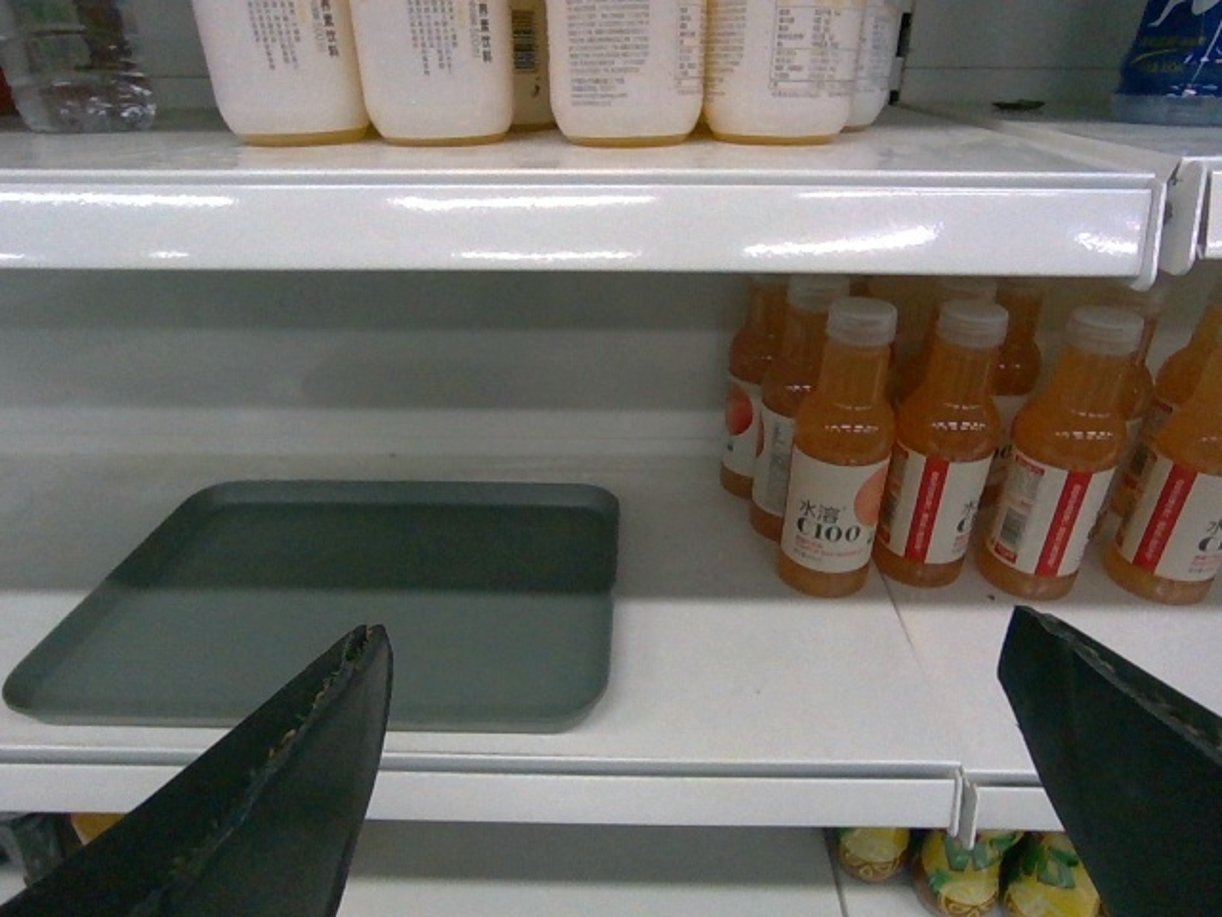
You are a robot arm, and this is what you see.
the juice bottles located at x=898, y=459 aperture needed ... 0.062 metres
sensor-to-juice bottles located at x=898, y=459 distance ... 0.505 metres
